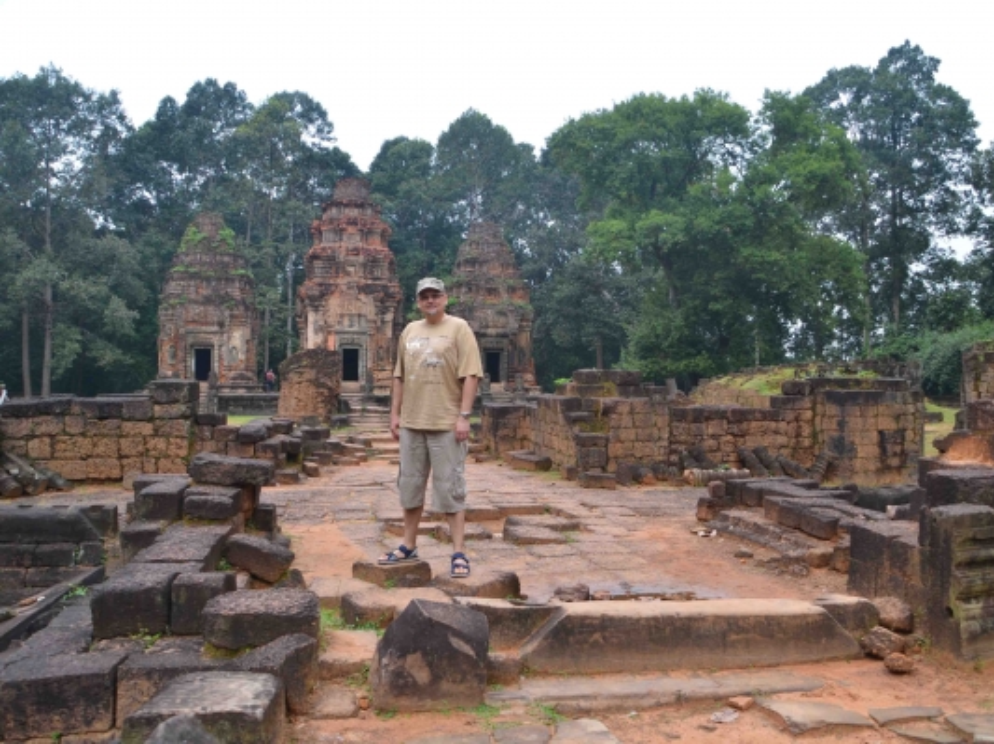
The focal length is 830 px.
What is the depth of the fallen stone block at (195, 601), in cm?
393.4
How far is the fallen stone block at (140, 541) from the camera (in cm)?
538.7
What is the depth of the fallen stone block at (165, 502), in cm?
574.2
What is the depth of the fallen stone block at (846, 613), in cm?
472.3
